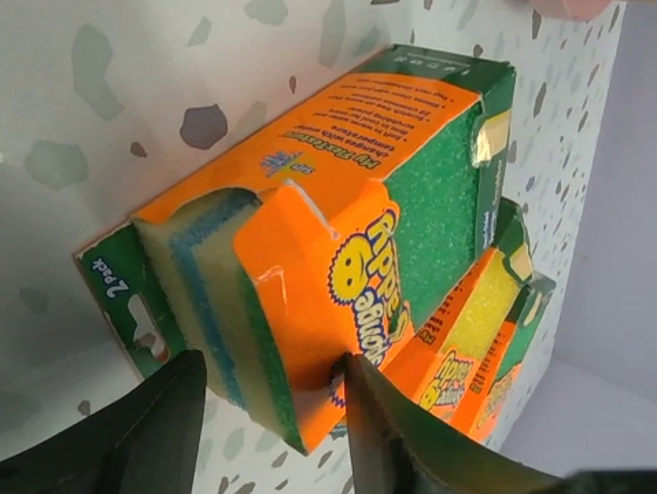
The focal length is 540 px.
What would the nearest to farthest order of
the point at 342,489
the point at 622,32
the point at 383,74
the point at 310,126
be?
the point at 310,126 → the point at 383,74 → the point at 342,489 → the point at 622,32

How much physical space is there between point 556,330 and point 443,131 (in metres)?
0.707

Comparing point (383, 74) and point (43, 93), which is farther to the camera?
point (383, 74)

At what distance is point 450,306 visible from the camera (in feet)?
0.727

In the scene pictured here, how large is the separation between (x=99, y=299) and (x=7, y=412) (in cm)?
3.4

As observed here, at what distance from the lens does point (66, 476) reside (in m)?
0.066

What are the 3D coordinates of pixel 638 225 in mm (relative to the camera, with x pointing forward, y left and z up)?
(593, -335, 22)

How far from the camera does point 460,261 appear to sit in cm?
19.2

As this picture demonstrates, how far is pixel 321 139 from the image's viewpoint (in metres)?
0.144

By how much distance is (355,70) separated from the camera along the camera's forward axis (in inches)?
7.09

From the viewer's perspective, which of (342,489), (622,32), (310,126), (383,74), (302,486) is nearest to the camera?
(310,126)

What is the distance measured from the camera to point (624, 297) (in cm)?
69.0

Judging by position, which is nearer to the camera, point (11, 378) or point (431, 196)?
point (11, 378)

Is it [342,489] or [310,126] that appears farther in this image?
[342,489]

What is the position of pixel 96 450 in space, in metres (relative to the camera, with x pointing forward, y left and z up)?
(0.079, 0.036, -0.032)

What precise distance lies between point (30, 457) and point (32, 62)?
7.3 cm

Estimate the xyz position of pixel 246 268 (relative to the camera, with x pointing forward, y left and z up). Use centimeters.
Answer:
(10.7, 1.7, -0.4)

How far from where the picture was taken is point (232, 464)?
210 mm

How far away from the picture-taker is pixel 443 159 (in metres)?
0.153

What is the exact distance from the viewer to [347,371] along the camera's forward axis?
0.460ft

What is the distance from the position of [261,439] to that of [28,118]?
162 millimetres

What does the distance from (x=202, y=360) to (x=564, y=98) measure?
13.40 inches

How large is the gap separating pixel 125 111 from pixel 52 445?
0.074m
